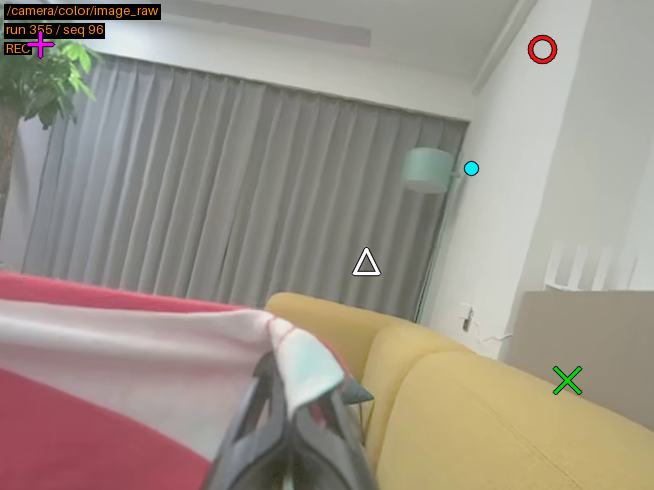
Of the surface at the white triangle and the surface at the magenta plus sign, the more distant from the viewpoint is the surface at the white triangle.
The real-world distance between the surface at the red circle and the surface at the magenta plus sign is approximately 2.67 m.
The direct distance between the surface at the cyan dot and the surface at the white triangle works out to 0.97 m.
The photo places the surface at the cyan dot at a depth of 3.11 m.
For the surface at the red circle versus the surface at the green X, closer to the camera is the surface at the green X.
